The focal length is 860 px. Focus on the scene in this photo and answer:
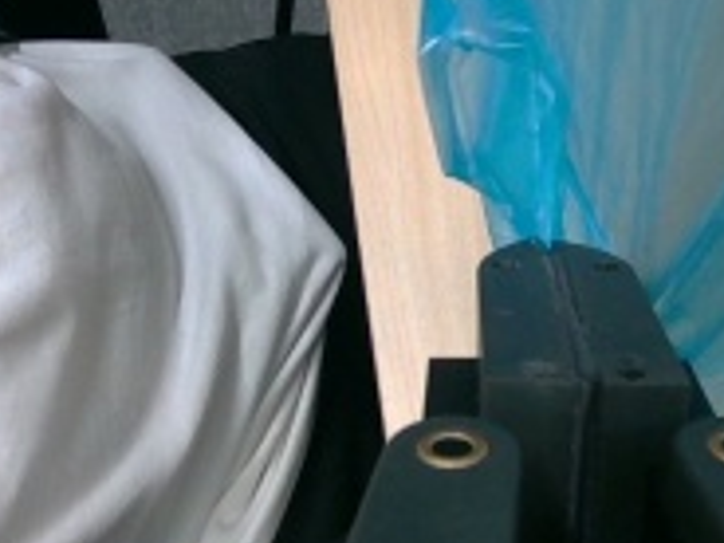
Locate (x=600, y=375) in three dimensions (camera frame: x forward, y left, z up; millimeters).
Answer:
(82, -23, -10)

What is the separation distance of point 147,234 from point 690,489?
0.987 ft

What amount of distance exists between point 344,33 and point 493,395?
1.057 ft

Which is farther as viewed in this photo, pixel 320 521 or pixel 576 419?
pixel 320 521

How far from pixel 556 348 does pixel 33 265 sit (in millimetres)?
242

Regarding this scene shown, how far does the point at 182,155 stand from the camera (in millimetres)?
398

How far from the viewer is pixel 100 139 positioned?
368mm

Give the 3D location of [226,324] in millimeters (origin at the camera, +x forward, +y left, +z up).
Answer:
(339, 51, -20)

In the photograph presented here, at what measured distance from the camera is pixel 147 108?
0.417 meters

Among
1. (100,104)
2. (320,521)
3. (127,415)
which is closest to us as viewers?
(127,415)

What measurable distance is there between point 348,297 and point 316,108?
0.127 m

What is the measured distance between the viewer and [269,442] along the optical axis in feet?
1.123

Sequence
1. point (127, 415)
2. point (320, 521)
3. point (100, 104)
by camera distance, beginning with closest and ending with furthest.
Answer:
point (127, 415), point (320, 521), point (100, 104)

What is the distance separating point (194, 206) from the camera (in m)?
0.375

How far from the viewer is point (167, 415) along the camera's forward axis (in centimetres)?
31.4

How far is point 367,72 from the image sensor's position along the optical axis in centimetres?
37.0

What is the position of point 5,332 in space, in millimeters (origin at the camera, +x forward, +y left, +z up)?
(277, 107, -18)

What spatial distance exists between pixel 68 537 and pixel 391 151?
0.180 meters

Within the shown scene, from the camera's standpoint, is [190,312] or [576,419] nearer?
[576,419]

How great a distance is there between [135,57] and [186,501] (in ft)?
0.760

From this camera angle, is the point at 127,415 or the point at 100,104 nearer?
the point at 127,415

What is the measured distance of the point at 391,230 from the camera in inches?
13.02

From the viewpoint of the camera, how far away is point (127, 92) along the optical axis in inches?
16.72
